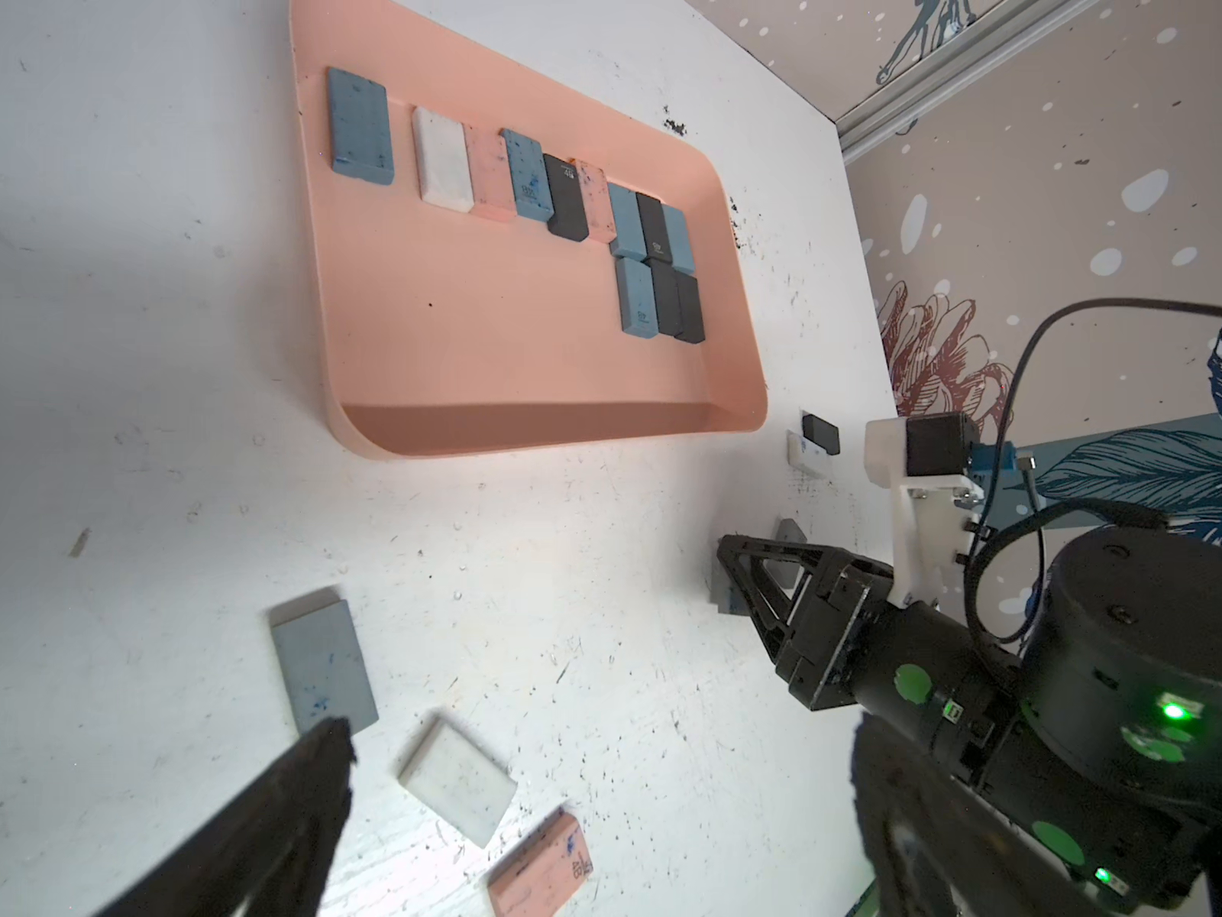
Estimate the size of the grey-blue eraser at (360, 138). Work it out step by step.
True size ≈ 4.6 cm
Endpoints: (358, 76), (363, 180)
Size in the image = √((363 − 358)² + (180 − 76)²) = 104 px
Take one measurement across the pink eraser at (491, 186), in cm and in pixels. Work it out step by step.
True size ≈ 4.7 cm
Endpoints: (486, 131), (494, 219)
Size in the image = √((494 − 486)² + (219 − 131)²) = 88 px
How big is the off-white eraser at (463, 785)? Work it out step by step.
True size ≈ 4.6 cm
Endpoints: (417, 749), (502, 816)
Size in the image = √((502 − 417)² + (816 − 749)²) = 108 px
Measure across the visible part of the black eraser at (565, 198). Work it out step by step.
True size ≈ 4.6 cm
Endpoints: (563, 162), (569, 238)
Size in the image = √((569 − 563)² + (238 − 162)²) = 76 px
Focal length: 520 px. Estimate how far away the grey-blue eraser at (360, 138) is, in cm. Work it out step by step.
Distance from the camera = focal length × true size / size in the image = 520 × 4.6 / 104 = 23.0 cm
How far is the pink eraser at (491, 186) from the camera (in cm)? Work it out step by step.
Distance from the camera = focal length × true size / size in the image = 520 × 4.7 / 88 = 27.8 cm
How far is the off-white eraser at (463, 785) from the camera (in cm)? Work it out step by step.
Distance from the camera = focal length × true size / size in the image = 520 × 4.6 / 108 = 22.1 cm
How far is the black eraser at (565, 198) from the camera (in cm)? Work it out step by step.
Distance from the camera = focal length × true size / size in the image = 520 × 4.6 / 76 = 31.5 cm
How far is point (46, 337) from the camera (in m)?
0.16
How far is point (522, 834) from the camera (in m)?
0.23
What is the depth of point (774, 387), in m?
0.44
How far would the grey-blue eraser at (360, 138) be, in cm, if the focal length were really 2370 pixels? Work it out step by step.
Distance from the camera = focal length × true size / size in the image = 2370 × 4.6 / 104 = 104.8 cm
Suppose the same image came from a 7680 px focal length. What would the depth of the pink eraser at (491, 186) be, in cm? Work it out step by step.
Distance from the camera = focal length × true size / size in the image = 7680 × 4.7 / 88 = 410.2 cm
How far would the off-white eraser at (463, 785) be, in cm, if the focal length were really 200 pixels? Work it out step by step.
Distance from the camera = focal length × true size / size in the image = 200 × 4.6 / 108 = 8.5 cm
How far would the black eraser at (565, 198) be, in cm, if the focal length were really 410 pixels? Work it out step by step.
Distance from the camera = focal length × true size / size in the image = 410 × 4.6 / 76 = 24.8 cm
